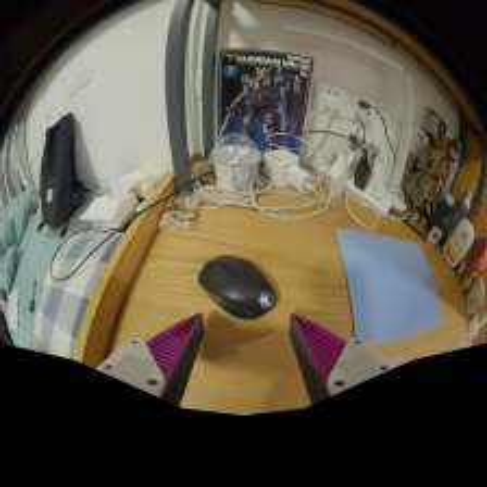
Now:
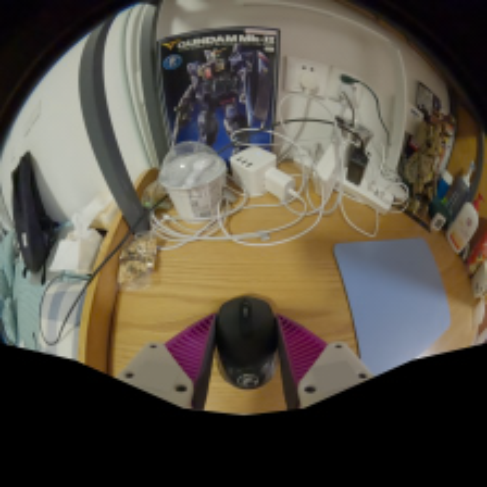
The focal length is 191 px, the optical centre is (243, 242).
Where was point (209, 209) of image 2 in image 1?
[244, 186]
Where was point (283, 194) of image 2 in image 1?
[301, 186]
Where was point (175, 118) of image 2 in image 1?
[225, 115]
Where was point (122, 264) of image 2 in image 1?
[167, 211]
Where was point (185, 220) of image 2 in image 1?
[223, 191]
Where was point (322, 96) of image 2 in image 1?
[342, 117]
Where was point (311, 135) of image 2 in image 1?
[329, 146]
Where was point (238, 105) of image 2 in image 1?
[275, 114]
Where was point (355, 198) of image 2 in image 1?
[359, 201]
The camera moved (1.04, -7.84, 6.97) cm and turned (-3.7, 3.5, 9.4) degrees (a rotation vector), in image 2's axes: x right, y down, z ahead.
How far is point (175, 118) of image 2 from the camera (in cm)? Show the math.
In image 1: (225, 115)
Lens distortion: too large to triangulate
Estimated depth ≈ 25.9 cm
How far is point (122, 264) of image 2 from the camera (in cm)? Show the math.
In image 1: (167, 211)
Lens distortion: too large to triangulate
Estimated depth ≈ 22.6 cm
